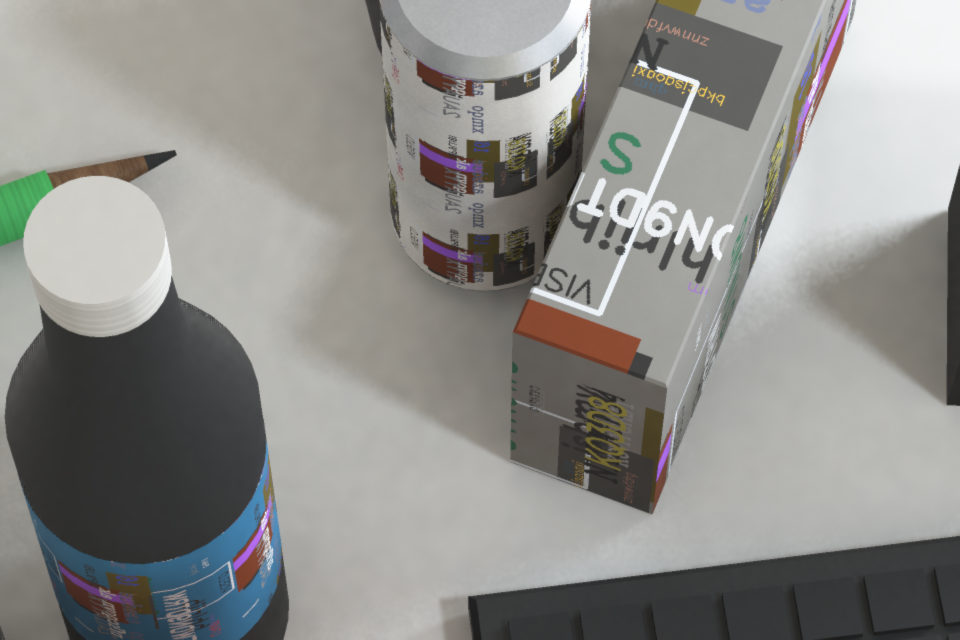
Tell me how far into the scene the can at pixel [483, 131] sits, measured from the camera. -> That's 93.0 centimetres.
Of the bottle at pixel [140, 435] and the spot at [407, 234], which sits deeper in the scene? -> The spot at [407, 234] is the more distant one.
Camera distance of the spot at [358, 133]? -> Its depth is about 104.4 centimetres.
